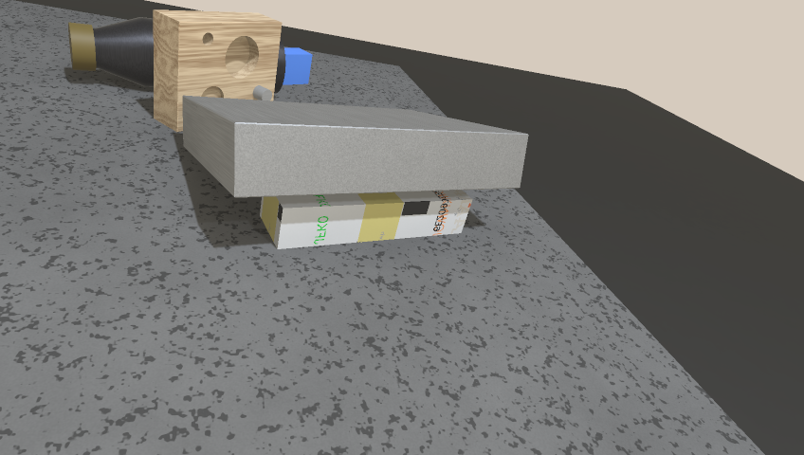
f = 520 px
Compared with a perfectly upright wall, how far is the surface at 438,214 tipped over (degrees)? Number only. 0
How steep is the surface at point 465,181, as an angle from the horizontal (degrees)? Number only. 75
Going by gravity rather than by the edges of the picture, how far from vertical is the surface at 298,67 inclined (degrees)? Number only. 0
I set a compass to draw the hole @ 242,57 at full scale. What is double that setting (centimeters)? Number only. 3
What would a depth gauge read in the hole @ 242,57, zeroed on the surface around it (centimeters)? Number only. 1
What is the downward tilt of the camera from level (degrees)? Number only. 29
